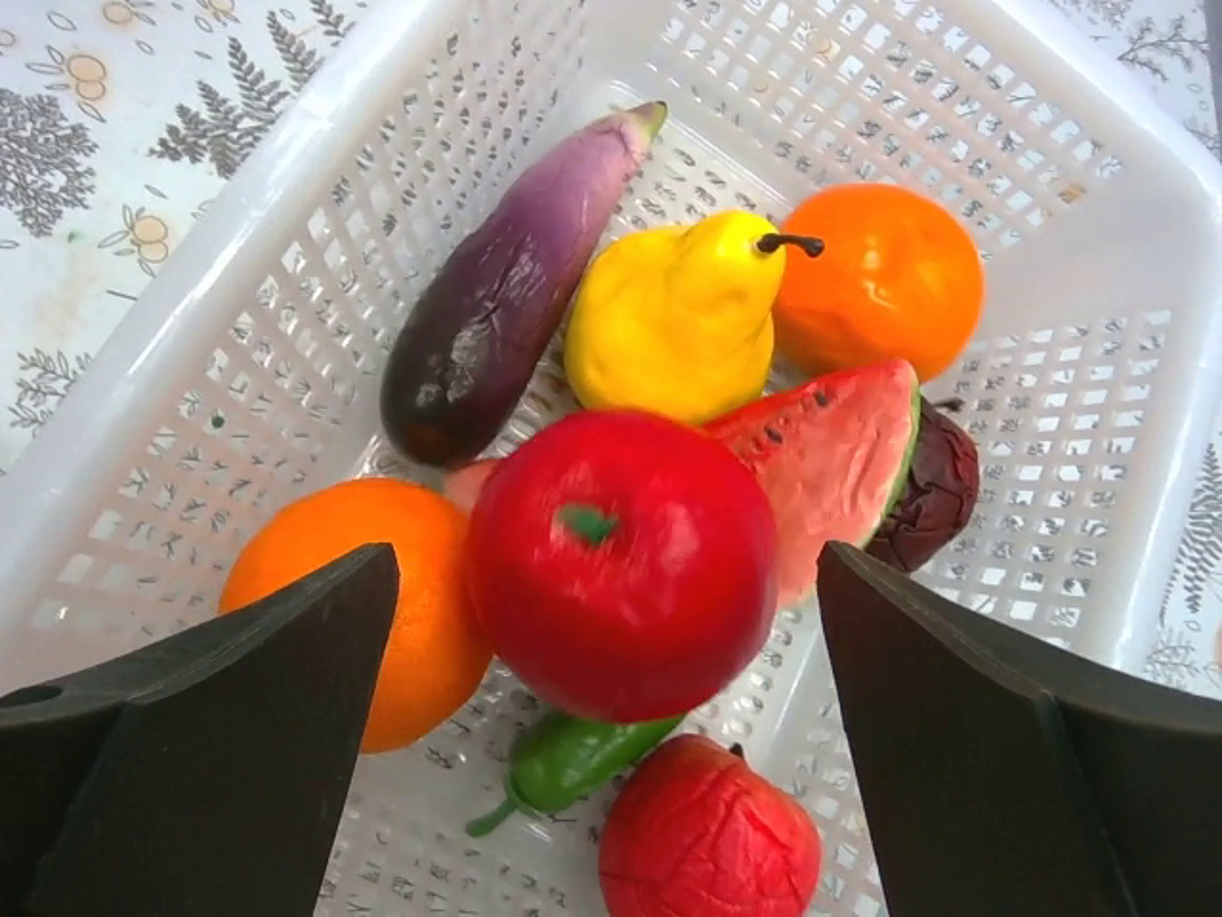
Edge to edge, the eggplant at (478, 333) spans 38 mm.
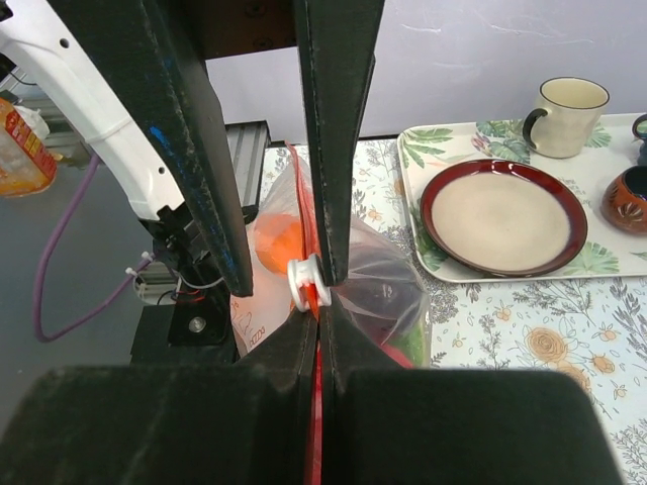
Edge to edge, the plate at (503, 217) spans 202 mm.
